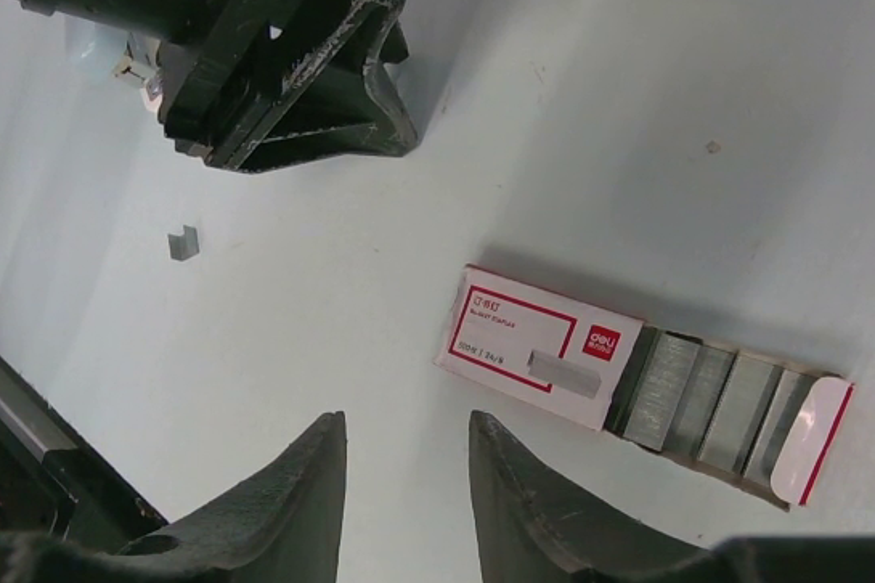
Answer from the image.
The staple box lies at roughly eight inches from the camera.
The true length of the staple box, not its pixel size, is five inches.
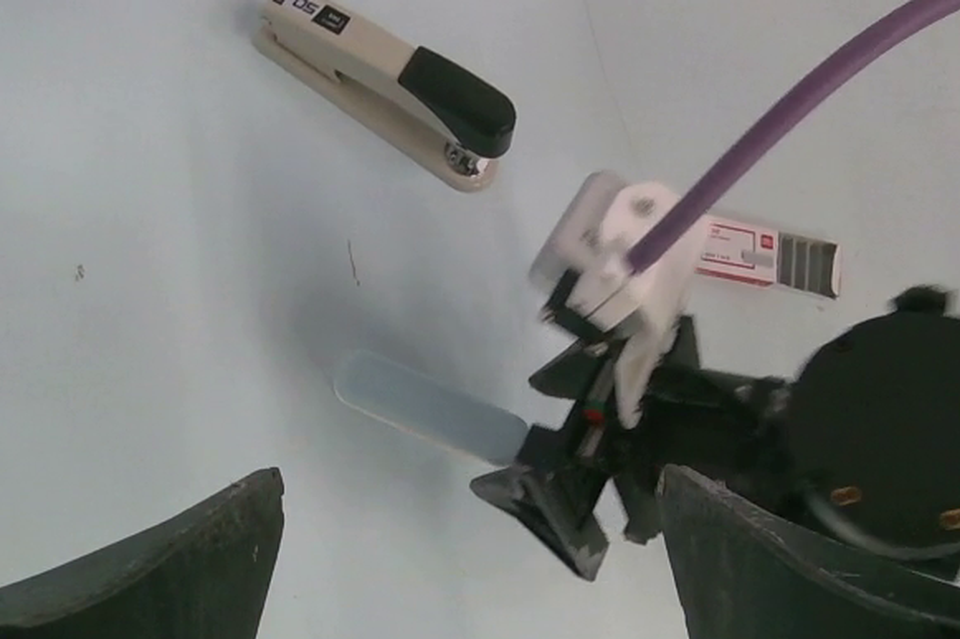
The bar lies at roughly thirteen inches from the camera.
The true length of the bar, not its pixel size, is four inches.
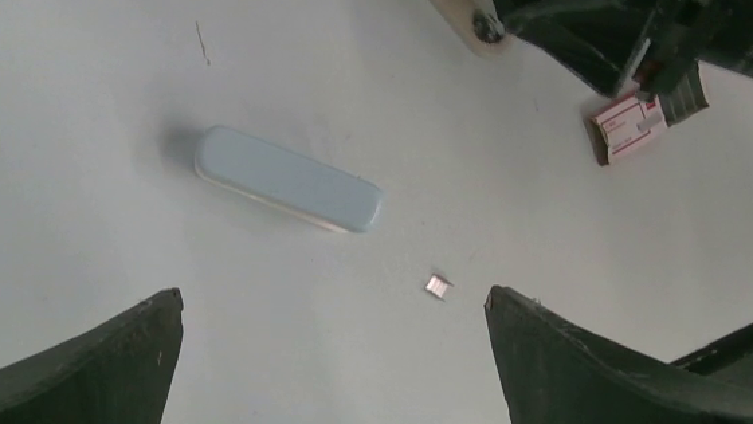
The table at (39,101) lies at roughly eleven inches from the camera.
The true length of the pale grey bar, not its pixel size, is four inches.
